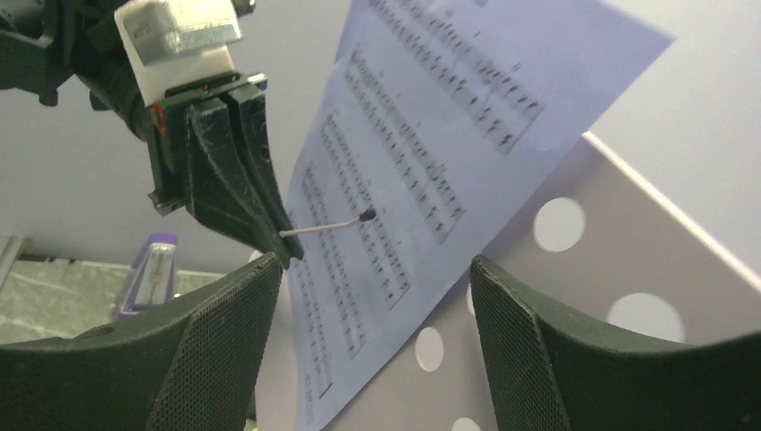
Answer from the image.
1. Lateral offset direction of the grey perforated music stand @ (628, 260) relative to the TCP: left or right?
right
